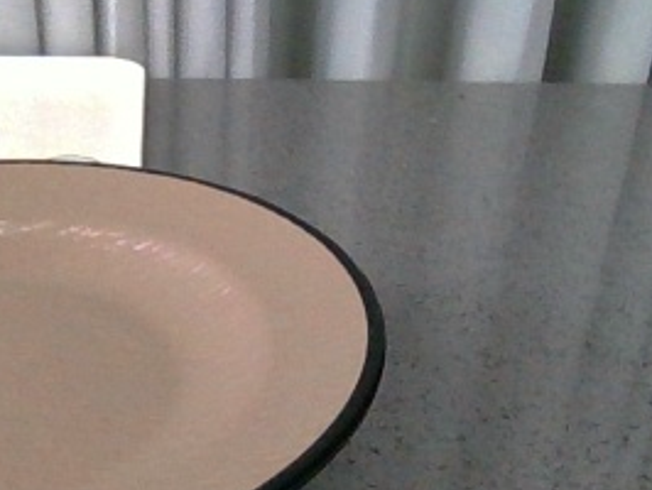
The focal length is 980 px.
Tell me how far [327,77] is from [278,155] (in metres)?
0.182

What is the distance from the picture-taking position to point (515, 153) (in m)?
0.572

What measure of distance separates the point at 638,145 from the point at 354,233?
9.08 inches

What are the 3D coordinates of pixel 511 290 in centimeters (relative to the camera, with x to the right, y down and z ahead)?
(7.2, 1.9, 40.5)

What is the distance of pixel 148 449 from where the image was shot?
25.1cm

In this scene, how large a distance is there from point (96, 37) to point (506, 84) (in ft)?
0.922

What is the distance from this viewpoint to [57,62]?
0.632 m

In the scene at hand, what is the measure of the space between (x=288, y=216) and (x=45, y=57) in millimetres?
382

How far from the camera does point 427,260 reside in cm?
42.6

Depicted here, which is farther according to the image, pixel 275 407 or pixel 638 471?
pixel 638 471

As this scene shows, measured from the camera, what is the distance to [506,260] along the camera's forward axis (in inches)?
17.02

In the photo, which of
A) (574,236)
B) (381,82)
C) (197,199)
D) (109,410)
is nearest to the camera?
(109,410)

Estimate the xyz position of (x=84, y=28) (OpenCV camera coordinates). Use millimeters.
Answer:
(-159, -143, 645)

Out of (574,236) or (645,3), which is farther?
(645,3)

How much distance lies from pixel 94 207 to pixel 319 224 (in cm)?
14.2

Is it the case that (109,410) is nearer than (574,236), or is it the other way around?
(109,410)

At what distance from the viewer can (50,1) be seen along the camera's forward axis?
634mm

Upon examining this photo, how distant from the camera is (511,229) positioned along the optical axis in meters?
0.465

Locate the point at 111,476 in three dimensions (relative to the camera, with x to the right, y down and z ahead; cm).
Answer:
(-5.5, 6.0, 24.3)

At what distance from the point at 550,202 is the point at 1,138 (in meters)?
0.291

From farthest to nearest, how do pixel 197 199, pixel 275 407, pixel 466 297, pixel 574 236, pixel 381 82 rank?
pixel 381 82
pixel 574 236
pixel 466 297
pixel 197 199
pixel 275 407

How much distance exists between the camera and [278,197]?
48.2 centimetres

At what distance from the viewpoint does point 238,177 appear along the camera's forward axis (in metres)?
0.504
